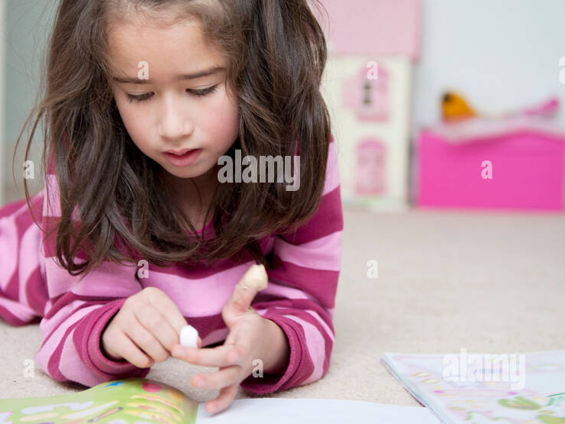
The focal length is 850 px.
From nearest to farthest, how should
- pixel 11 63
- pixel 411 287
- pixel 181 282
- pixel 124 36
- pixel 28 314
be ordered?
pixel 124 36, pixel 181 282, pixel 28 314, pixel 411 287, pixel 11 63

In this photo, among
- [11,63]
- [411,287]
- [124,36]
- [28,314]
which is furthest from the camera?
[11,63]

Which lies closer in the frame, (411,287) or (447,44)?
(411,287)

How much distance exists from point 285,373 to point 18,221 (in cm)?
45

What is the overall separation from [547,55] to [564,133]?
12.3 inches

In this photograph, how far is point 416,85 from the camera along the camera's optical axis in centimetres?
257

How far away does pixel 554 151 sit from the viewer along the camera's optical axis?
235 centimetres

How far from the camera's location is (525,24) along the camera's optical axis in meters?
2.53

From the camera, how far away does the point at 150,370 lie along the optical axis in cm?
84

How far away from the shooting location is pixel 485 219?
2154 millimetres

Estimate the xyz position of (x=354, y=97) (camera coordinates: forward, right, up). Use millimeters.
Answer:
(2391, 203, 322)

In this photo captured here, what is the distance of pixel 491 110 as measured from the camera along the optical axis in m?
2.56

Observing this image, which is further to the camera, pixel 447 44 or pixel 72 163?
pixel 447 44

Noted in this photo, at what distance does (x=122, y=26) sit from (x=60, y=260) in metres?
0.23

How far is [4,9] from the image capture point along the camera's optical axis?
7.26 ft

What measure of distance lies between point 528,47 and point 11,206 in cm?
187

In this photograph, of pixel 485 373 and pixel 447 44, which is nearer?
pixel 485 373

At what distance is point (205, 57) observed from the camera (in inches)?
26.9

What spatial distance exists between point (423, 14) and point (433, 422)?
2.02 metres

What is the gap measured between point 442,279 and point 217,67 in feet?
2.53

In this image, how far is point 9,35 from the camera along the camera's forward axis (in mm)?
2359

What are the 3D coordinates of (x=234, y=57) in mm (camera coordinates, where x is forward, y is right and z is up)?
(702, -40, 128)

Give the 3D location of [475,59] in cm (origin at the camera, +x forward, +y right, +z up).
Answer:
(256, 58, 46)
